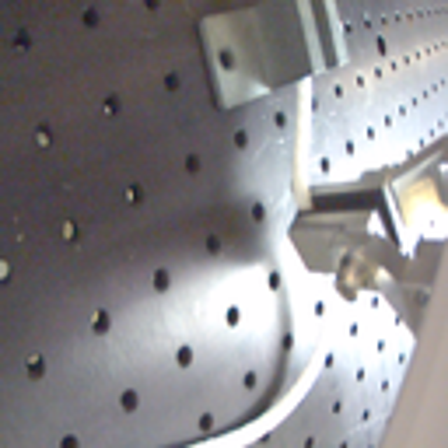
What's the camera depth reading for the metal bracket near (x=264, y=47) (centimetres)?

14.8 cm.

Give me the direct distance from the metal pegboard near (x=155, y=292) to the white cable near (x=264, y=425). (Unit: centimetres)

6.3 cm.

